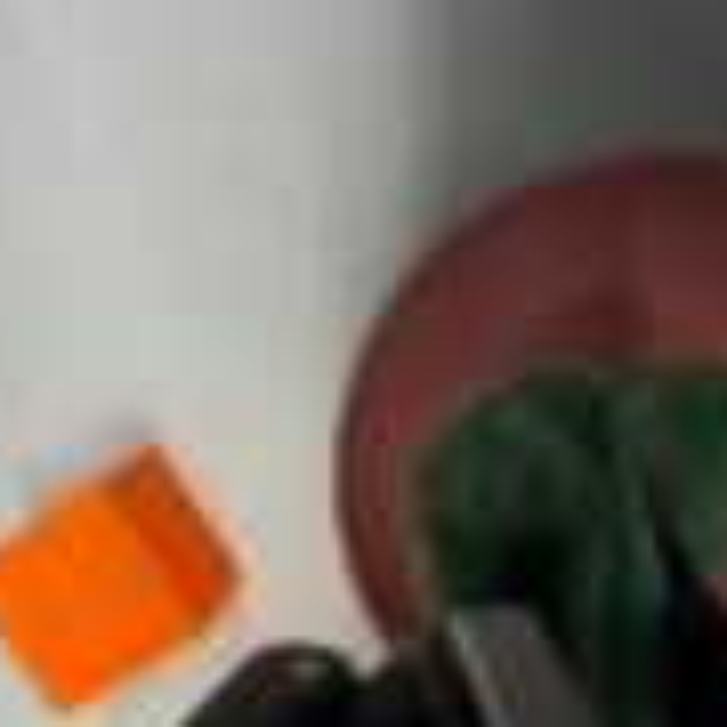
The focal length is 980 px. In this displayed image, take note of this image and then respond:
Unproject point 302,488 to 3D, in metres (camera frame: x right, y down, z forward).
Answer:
(-0.021, 0.043, 0.331)

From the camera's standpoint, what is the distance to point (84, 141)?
32.9 cm

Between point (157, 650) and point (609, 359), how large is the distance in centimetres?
16.6

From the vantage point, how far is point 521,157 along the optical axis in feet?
1.026

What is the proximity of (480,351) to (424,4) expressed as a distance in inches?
4.28

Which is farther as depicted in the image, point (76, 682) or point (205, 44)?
point (205, 44)

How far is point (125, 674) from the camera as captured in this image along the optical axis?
0.292 m

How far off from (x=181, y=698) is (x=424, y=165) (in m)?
0.203

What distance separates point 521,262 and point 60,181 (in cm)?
15.4

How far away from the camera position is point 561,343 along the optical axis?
12.08 inches

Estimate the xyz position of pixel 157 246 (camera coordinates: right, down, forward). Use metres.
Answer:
(-0.067, -0.038, 0.329)

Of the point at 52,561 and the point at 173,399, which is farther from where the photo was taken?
the point at 173,399

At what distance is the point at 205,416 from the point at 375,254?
0.259ft

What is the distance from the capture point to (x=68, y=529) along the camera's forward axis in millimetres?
292

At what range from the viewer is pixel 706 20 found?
30.3 centimetres

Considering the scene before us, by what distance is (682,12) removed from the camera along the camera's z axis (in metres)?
0.303

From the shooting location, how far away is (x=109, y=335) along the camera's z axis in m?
0.334

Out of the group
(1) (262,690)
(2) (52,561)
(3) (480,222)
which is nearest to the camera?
(1) (262,690)

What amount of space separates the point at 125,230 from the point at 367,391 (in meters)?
0.111

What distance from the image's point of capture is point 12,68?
0.330 m

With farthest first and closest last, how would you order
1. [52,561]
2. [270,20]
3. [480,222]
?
[270,20], [52,561], [480,222]

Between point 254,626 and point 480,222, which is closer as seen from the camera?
point 480,222

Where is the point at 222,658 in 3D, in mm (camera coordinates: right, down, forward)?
(-50, 105, 340)
